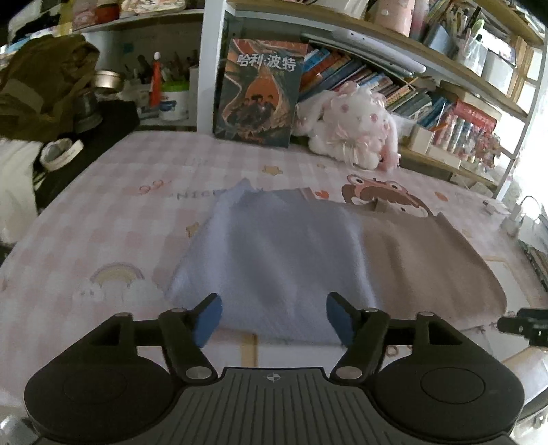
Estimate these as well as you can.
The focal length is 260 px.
The camera sees the spot at pixel (x=410, y=196) at a depth of 465 mm.
Of the spot at pixel (x=190, y=215) and the spot at pixel (x=348, y=115), the lower depth value goes to the spot at pixel (x=190, y=215).
Of the two, the spot at pixel (x=354, y=343) and the spot at pixel (x=151, y=256), the one nearest the camera is the spot at pixel (x=354, y=343).
A string stretched from the spot at pixel (x=354, y=343) to the spot at pixel (x=348, y=115) would measure 487 mm.
The spot at pixel (x=427, y=263) sits 298 mm from the camera.
Straight-line distance, the spot at pixel (x=263, y=424) to the spot at pixel (x=427, y=263): 329 mm.
As the crow flies, the spot at pixel (x=410, y=196) to the spot at pixel (x=151, y=256) is 472 mm.
The spot at pixel (x=263, y=424) is at a depth of 43 mm.
